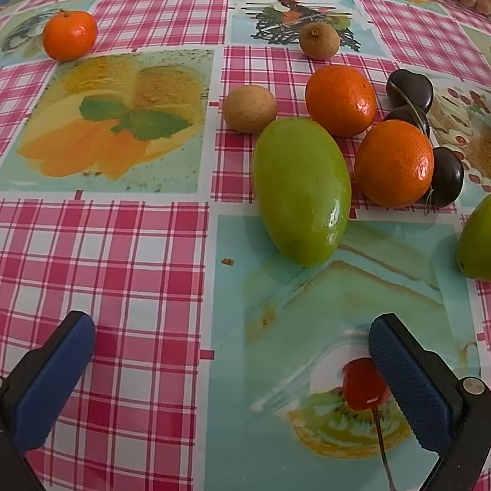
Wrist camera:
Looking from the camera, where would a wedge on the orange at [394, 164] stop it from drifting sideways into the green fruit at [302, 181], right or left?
left
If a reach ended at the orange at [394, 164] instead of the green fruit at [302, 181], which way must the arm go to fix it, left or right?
left
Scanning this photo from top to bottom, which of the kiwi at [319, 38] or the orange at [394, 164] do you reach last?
the orange
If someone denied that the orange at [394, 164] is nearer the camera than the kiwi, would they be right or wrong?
wrong
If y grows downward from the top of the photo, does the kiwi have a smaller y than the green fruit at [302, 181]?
yes
